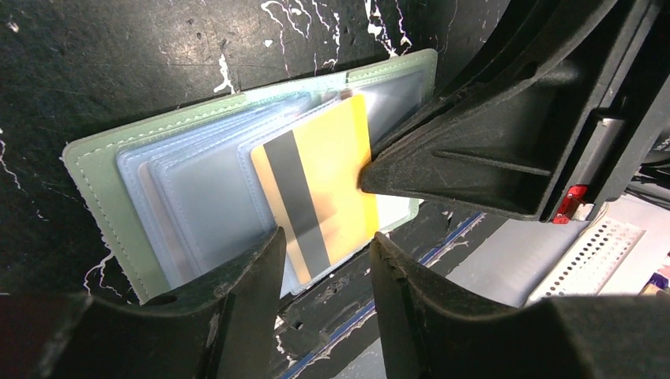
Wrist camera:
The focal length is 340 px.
Prompt: Work out how far point 51,101 is from the camera's viewpoint.
Response: 91 mm

Prompt: Work out how far point 477,118 is from the camera's viewpoint.
Response: 142 mm

Prompt: Work out how far point 75,54 is from the camera's viewpoint.
Response: 89 mm

Prompt: Work out how far point 351,197 is from the camera's viewpoint.
Response: 168 mm

Prompt: Work out how far point 435,160 is from the camera's viewpoint.
Response: 152 mm

Prompt: Work out how far point 645,106 is from the camera's viewpoint.
Response: 120 mm

Prompt: Calculate the distance from point 477,118 to point 435,160.
Response: 24 mm

Prompt: How far away from the viewer does point 201,261 sit?
Response: 133 mm

